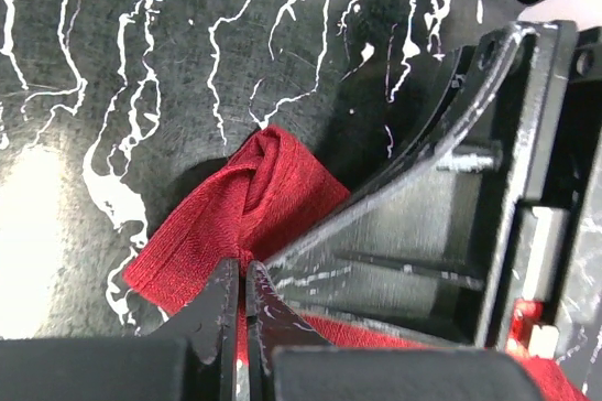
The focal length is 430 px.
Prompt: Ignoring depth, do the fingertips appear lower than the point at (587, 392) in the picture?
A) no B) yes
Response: A

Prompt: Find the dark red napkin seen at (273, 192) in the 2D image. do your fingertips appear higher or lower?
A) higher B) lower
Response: B

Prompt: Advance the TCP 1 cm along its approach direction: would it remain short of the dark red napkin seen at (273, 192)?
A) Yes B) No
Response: A

